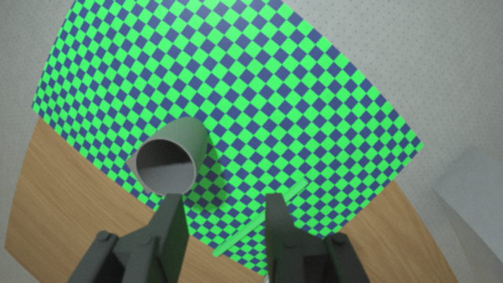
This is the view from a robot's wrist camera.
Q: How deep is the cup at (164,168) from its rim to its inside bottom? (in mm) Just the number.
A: 107
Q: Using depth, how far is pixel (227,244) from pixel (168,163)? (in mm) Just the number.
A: 196
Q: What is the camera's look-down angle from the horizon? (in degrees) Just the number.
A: 69
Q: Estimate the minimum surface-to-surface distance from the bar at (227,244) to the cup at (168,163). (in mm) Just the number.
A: 141
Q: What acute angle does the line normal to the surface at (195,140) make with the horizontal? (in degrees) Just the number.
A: 2
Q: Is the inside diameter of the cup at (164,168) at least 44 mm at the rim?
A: yes
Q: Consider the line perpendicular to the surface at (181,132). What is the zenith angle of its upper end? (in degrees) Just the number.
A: 89
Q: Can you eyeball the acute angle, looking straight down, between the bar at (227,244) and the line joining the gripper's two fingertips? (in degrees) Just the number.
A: 46
